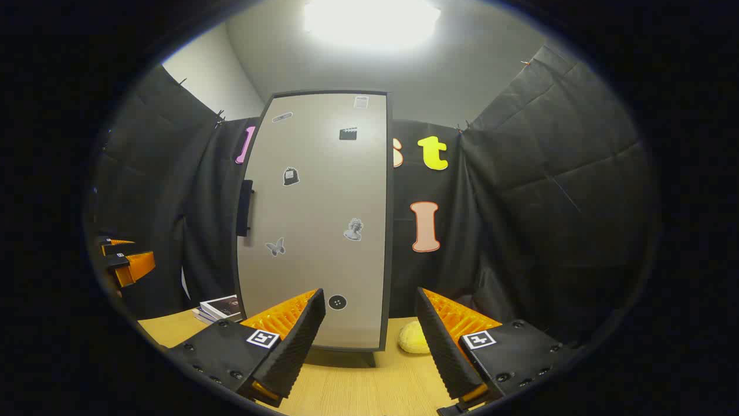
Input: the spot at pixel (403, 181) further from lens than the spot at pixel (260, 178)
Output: yes
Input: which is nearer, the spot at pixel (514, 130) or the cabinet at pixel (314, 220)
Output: the cabinet at pixel (314, 220)
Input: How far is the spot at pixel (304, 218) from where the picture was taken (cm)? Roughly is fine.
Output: around 40 cm
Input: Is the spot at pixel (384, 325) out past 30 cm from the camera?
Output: yes
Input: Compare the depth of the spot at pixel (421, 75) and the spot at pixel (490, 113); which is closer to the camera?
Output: the spot at pixel (490, 113)
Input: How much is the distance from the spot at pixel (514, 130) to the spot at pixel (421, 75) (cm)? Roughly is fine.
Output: around 155 cm
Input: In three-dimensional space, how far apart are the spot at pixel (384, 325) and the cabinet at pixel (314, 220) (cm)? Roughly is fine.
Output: around 34 cm
